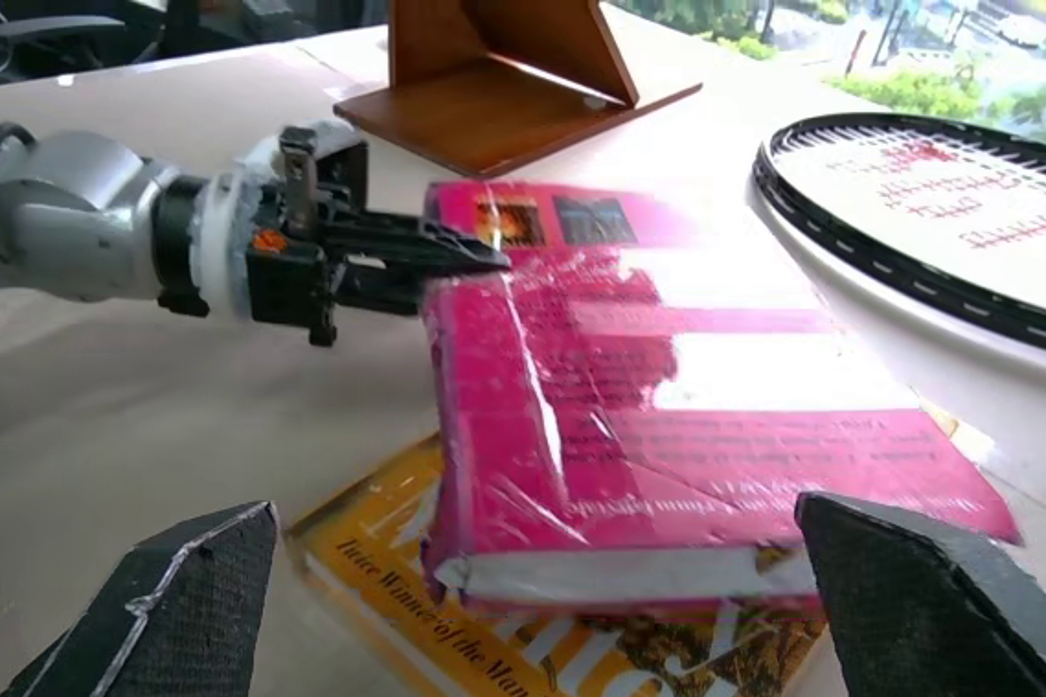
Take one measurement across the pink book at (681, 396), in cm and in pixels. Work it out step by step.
True span ≈ 15.3 cm
Opposite edges: (438, 396), (912, 396)
Span in the image = 912 - 438 = 474 px
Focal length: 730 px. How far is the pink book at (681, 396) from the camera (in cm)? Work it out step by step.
Depth = focal length · true span / span in the image = 730 · 15.3 / 474 = 23.6 cm
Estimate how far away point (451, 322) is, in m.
0.248
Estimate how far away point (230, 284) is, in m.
0.273
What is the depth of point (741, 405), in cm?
22.4
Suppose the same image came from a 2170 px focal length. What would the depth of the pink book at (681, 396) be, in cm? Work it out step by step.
Depth = focal length · true span / span in the image = 2170 · 15.3 / 474 = 70.0 cm
